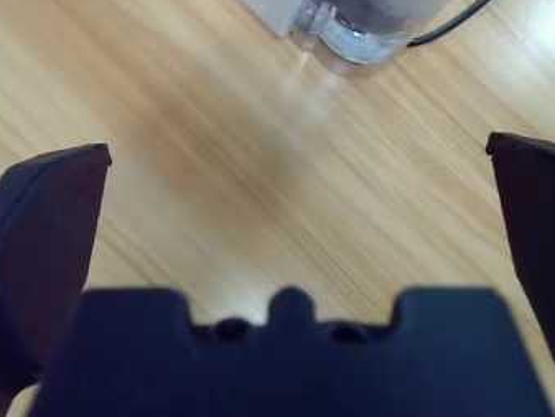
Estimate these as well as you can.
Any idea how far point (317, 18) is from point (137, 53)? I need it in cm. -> Around 12 cm.
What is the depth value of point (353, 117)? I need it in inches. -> Approximately 14 in.
